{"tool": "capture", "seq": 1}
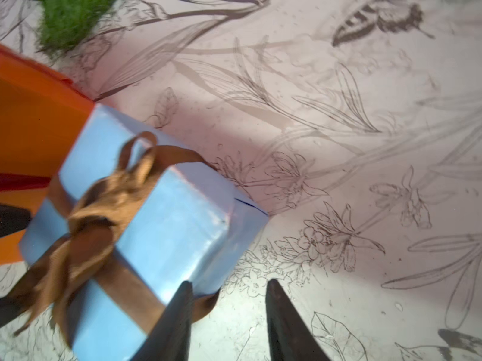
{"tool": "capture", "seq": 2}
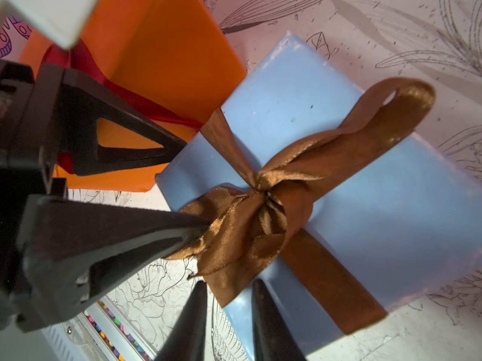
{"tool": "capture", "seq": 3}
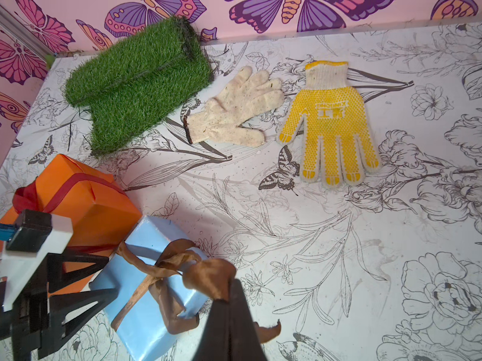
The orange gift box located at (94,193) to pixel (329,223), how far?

Approx. 37 centimetres.

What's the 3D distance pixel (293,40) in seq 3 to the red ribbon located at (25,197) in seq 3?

Approx. 58 centimetres.

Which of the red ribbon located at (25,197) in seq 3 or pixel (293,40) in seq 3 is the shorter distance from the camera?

The red ribbon located at (25,197) in seq 3.

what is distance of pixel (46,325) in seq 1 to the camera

Approx. 24 centimetres.

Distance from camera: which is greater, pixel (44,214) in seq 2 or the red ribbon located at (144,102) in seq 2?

The red ribbon located at (144,102) in seq 2.

